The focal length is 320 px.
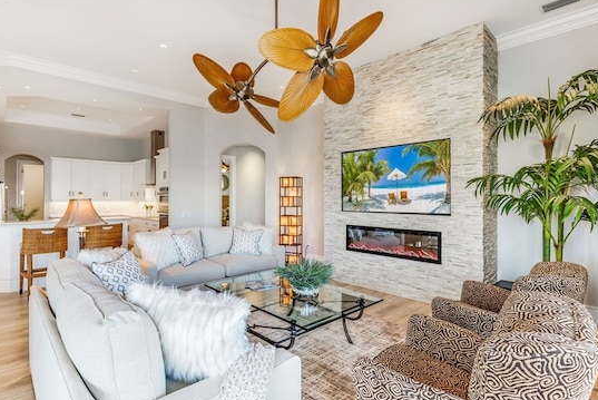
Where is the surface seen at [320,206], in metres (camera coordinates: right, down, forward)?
(0.40, 0.13, 6.37)

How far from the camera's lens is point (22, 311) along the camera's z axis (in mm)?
3543

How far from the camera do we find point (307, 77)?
2289 mm

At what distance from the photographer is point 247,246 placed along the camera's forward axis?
4.63 m

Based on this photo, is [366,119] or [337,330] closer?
[337,330]

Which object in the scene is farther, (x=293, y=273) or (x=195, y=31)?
(x=195, y=31)

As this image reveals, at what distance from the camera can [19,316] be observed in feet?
11.1

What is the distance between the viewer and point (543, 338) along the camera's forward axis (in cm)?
109

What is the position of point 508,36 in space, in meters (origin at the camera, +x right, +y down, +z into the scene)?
(2.47, -1.95, 3.92)

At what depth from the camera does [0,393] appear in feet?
6.84

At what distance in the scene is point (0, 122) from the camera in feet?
21.2

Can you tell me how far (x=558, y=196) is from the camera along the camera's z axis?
119 inches

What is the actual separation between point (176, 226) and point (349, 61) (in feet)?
13.1

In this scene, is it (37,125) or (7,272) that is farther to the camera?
(37,125)

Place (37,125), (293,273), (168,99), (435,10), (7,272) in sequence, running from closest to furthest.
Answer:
(293,273), (435,10), (7,272), (168,99), (37,125)

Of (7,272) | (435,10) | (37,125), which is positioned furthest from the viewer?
(37,125)

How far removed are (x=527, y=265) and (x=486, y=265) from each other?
0.51 metres

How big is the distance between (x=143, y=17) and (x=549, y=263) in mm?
4364

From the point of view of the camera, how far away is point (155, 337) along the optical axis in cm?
122

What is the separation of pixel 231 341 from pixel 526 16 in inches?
172

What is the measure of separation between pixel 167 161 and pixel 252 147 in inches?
86.4

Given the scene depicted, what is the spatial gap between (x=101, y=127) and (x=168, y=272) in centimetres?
579

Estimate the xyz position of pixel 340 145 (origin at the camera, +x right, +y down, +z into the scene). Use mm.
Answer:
(642, -872, 5109)
